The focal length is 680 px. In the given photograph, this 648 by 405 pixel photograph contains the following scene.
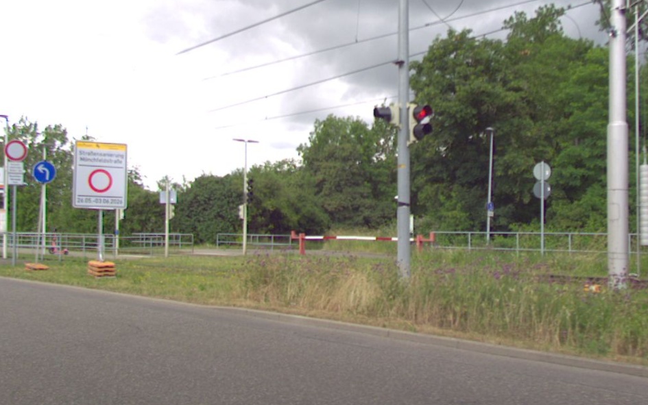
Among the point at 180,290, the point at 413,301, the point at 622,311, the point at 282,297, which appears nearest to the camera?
the point at 622,311

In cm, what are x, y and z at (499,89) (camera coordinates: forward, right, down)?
(3128, 809, -505)

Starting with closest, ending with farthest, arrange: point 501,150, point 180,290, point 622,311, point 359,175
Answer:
point 622,311, point 180,290, point 501,150, point 359,175

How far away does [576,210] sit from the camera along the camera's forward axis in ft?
98.7

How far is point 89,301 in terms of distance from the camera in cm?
1209

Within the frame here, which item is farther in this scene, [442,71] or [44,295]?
[442,71]

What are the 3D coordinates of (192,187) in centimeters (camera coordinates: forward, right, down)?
(4819, -917, -103)

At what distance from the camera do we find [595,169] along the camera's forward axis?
30422 millimetres

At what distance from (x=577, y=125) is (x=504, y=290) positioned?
25.6 meters

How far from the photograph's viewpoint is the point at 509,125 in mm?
31735

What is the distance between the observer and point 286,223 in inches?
2014

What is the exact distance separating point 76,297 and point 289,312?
5045 millimetres

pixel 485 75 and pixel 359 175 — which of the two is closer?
pixel 485 75

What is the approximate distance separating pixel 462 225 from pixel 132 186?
18.6 meters

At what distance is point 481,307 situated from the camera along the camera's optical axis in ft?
28.0

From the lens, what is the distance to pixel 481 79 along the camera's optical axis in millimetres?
30704

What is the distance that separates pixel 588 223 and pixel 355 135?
38.1 m

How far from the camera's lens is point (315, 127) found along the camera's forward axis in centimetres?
7168

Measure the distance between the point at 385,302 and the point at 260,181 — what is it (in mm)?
39549

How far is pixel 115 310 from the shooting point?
429 inches

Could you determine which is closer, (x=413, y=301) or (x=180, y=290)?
(x=413, y=301)

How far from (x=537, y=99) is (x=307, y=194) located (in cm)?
2515

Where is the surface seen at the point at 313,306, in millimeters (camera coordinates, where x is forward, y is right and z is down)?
(10244, -149, 1515)
